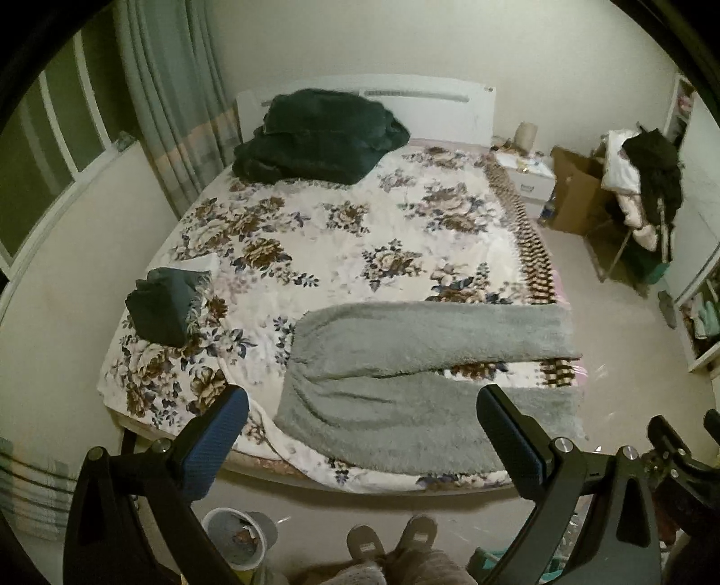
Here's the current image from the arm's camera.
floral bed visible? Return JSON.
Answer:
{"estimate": true}
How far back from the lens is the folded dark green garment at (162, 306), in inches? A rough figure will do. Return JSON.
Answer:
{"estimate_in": 27}
